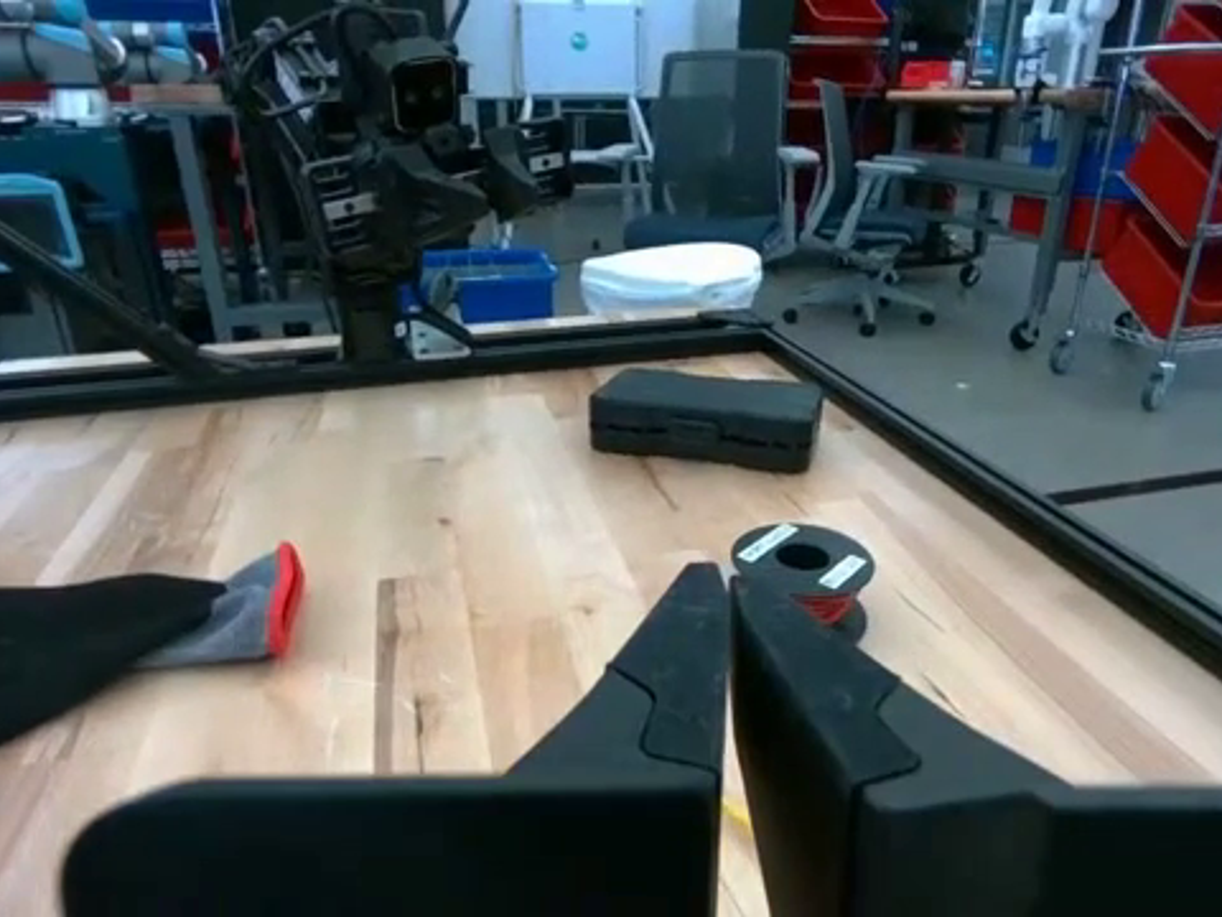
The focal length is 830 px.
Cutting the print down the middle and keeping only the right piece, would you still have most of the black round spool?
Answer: yes
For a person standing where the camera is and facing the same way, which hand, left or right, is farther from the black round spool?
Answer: left
